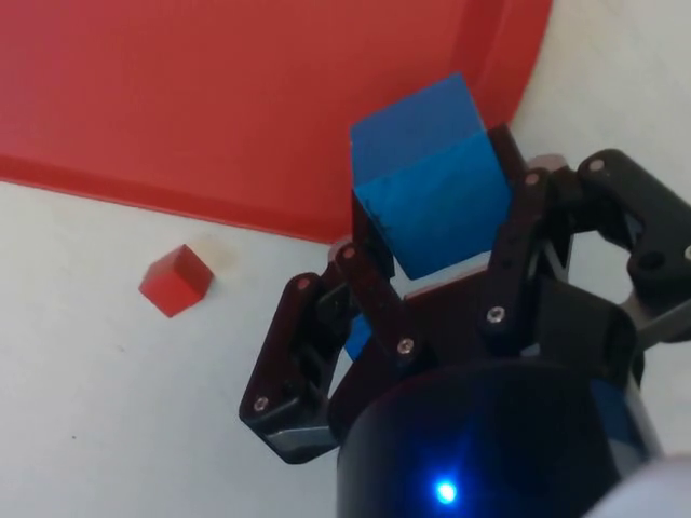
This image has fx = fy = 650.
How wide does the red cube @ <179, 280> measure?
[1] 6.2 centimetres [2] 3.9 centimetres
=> 2
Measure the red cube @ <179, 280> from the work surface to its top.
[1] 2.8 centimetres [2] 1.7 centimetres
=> 1
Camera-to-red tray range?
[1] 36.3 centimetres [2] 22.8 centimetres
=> 1
